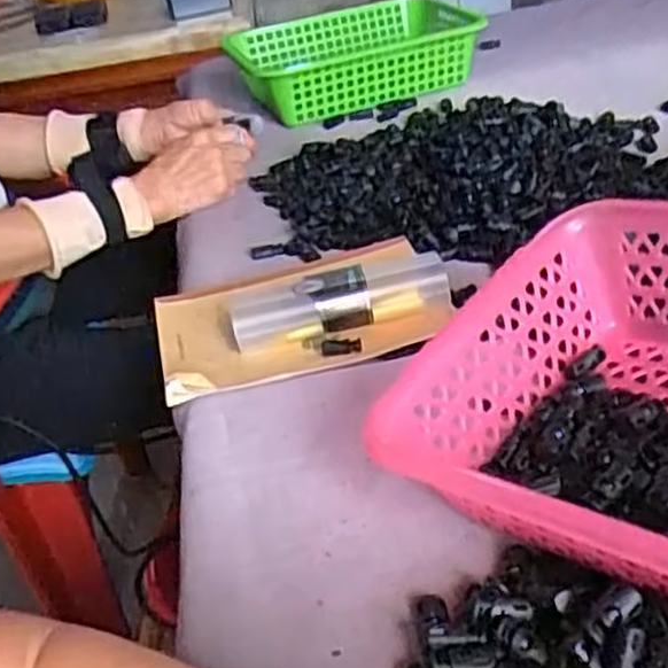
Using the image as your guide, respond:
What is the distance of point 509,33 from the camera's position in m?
1.21

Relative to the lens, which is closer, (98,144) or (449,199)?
(449,199)

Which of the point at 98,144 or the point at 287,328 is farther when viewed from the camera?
the point at 98,144

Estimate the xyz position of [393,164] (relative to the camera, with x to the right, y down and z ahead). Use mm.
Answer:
(57, -162, 812)

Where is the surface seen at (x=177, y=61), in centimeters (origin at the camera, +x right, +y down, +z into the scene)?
(-31.7, -55.4, 174.0)

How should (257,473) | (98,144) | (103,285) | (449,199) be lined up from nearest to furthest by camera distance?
(257,473) → (449,199) → (103,285) → (98,144)

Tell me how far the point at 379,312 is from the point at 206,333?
0.13 metres

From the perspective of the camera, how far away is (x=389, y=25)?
115.0 cm

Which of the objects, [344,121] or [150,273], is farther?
[344,121]

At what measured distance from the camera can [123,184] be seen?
83.0cm

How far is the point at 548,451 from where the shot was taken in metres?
0.43

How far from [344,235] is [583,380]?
315 mm

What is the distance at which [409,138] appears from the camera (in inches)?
34.25

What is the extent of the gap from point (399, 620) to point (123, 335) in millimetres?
536

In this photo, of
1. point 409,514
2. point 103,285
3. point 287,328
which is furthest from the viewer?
point 103,285

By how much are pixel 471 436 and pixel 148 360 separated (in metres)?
0.50

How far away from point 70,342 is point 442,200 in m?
0.39

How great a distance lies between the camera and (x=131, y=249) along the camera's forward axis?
832mm

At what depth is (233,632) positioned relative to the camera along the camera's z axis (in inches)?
15.75

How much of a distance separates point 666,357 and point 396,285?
0.646 feet

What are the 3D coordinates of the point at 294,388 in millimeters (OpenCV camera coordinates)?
(-25, 35, 556)

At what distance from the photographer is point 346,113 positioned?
1.02m

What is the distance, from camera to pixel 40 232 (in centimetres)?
76.2
